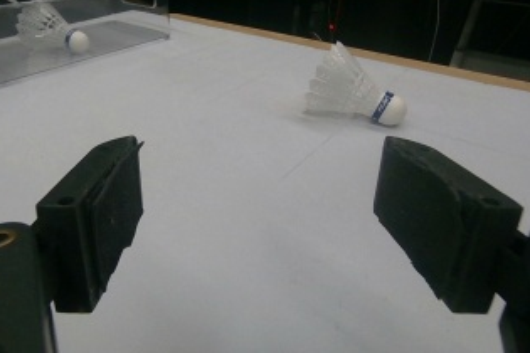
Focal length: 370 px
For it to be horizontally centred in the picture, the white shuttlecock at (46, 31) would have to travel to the right.
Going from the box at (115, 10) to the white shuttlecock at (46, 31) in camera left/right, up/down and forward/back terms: 5.8 cm to the left, 4.1 cm down and 5.1 cm back.
